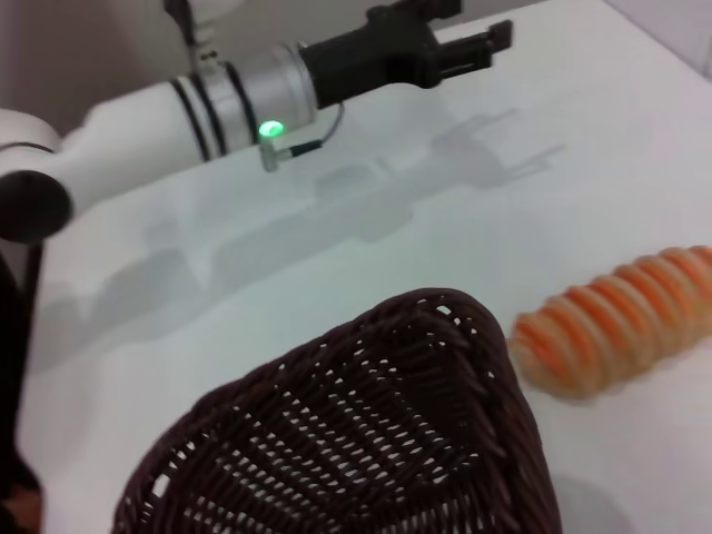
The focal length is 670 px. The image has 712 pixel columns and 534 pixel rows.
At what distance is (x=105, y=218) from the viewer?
0.611 metres

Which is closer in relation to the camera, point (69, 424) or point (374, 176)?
point (69, 424)

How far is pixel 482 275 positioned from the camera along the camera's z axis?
49.2 cm

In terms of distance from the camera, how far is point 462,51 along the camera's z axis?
43.1 cm

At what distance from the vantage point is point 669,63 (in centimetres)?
63.7

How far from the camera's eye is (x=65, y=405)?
47.2cm

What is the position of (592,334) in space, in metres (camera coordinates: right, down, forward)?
(0.131, 0.038, 0.388)

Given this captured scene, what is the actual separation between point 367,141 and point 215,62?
0.232 meters

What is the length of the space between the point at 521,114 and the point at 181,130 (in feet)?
1.097

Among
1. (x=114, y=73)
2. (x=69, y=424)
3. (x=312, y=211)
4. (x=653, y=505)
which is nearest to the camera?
(x=653, y=505)

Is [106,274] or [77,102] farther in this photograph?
[77,102]

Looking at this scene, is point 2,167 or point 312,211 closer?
point 2,167

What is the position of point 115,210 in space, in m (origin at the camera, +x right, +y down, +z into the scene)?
(-0.226, -0.053, 0.616)

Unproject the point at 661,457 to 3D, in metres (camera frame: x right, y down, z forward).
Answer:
(0.168, 0.107, 0.385)

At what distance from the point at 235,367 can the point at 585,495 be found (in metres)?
0.239

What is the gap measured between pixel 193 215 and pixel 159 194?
0.170ft

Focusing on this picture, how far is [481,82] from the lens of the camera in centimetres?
66.5

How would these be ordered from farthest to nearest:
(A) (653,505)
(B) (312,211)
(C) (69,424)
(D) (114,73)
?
(D) (114,73) > (B) (312,211) > (C) (69,424) > (A) (653,505)

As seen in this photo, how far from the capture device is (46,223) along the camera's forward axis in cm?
38.9

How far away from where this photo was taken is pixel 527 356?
41.1 cm

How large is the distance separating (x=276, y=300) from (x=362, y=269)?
0.069m

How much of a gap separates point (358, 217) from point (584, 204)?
7.04 inches

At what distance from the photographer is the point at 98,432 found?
1.484 feet
